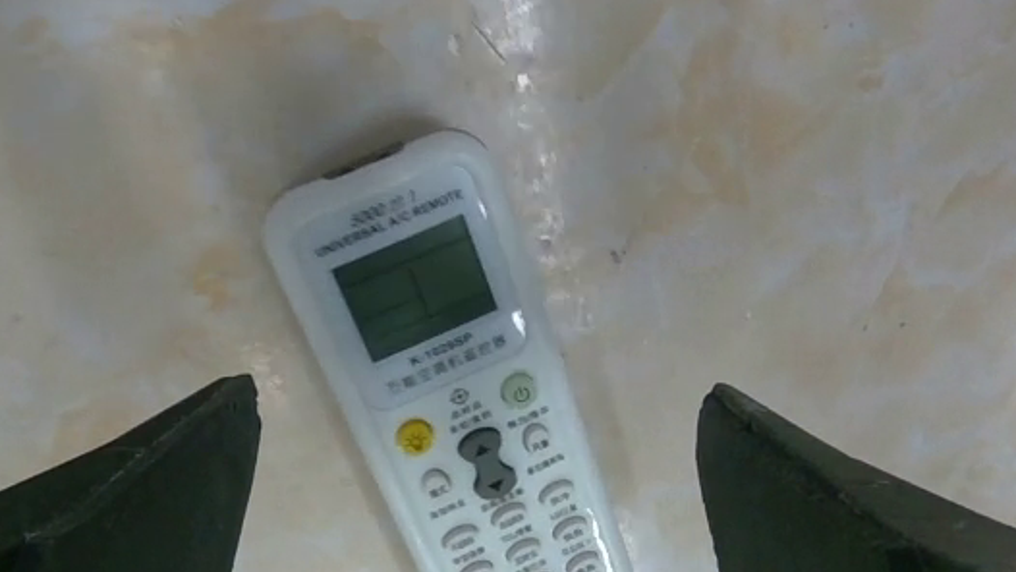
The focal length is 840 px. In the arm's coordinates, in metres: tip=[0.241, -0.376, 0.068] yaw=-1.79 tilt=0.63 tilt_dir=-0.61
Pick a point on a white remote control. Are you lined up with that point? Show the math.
White remote control: pixel (447, 385)
Going straight down, the gripper lands at: (429, 345)
Offset right in the picture: about 0.004 m
Offset up in the picture: about -0.010 m
Picture right, in the arm's axes = (cos(yaw), sin(yaw)) = (cos(-1.79), sin(-1.79)) = (-0.217, -0.976)
Picture up, in the arm's axes = (-sin(yaw), cos(yaw)) = (0.976, -0.217)
Move = offset right * picture right + offset up * picture up = 0.004 * (-0.217, -0.976) + (-0.010) * (0.976, -0.217) = (-0.011, -0.002) m
New position = tip + move = (0.241, -0.376) + (-0.011, -0.002) = (0.230, -0.378) m
Length of the move = sqrt((-0.011)^2 + (-0.002)^2) = 0.011 m
Lined up (within 0.02 m)? 0.011 < 0.02, so yes
